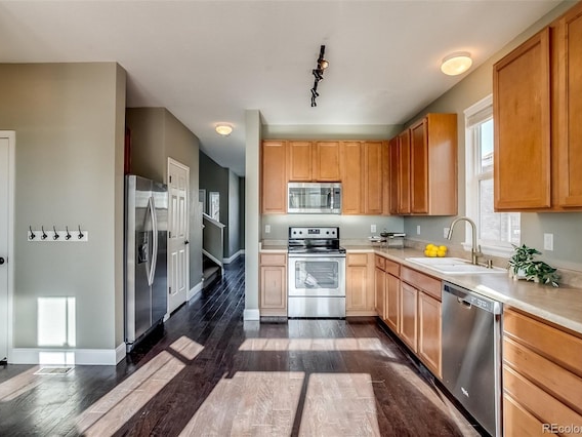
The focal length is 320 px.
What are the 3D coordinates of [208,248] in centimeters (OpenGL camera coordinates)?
(-209, -77, -804)

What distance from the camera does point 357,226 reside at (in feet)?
15.9

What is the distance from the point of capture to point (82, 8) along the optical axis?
2.07 meters

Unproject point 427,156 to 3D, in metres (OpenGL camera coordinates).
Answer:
(1.41, 0.64, -3.37)

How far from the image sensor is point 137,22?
223 cm

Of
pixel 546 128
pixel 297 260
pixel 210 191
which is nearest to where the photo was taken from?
pixel 546 128

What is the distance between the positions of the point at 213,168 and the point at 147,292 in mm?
6386

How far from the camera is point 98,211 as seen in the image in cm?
279

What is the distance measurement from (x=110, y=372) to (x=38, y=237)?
134 centimetres

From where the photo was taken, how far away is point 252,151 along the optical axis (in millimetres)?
4076

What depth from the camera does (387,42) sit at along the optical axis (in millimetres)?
2530

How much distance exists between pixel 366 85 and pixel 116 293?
3169 mm

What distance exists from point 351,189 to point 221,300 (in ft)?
8.69

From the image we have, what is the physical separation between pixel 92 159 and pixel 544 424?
3491 millimetres

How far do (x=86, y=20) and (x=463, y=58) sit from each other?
9.45 ft

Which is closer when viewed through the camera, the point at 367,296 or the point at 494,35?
the point at 494,35

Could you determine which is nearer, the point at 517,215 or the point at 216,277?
the point at 517,215

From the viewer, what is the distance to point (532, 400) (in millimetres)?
1526

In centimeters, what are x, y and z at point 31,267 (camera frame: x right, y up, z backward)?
(-230, -43, -277)

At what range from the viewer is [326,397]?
2.31 m

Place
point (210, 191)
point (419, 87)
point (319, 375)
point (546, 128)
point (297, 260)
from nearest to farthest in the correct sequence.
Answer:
1. point (546, 128)
2. point (319, 375)
3. point (419, 87)
4. point (297, 260)
5. point (210, 191)

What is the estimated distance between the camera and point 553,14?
7.14 feet
